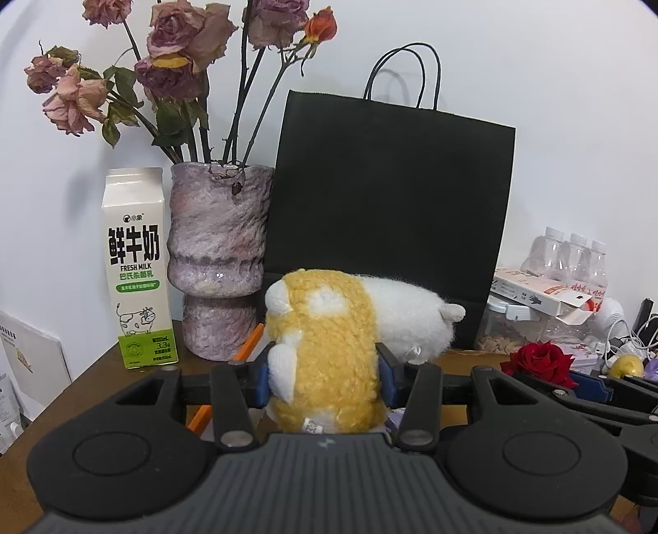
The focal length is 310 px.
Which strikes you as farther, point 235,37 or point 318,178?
point 235,37

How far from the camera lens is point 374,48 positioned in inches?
13.53

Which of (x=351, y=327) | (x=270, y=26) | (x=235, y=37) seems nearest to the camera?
(x=351, y=327)

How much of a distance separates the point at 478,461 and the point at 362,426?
0.229ft

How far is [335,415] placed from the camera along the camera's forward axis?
0.358 ft

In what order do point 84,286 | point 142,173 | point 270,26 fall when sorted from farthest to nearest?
point 84,286, point 142,173, point 270,26

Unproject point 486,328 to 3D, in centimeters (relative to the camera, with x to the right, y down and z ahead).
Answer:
(19.3, 6.6, 33.4)

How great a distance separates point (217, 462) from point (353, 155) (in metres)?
0.29

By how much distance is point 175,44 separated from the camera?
0.565 ft

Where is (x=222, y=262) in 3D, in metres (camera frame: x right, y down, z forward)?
(-0.111, -0.013, 0.313)

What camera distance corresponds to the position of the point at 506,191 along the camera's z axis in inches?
10.81

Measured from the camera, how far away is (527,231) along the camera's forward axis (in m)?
0.40

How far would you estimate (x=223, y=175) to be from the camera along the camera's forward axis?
283 mm

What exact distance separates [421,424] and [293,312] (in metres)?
0.09

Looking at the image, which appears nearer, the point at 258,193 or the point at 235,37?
the point at 258,193

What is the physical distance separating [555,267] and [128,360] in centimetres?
62.5

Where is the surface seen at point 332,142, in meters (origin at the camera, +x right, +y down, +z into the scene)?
(0.006, -0.133, 0.290)

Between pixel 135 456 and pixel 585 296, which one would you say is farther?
pixel 585 296

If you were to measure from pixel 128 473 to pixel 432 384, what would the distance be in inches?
3.32

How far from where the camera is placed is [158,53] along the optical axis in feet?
0.56

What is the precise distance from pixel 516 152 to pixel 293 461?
1.590ft

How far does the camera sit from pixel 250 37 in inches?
7.91

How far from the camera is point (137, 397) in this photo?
76 mm
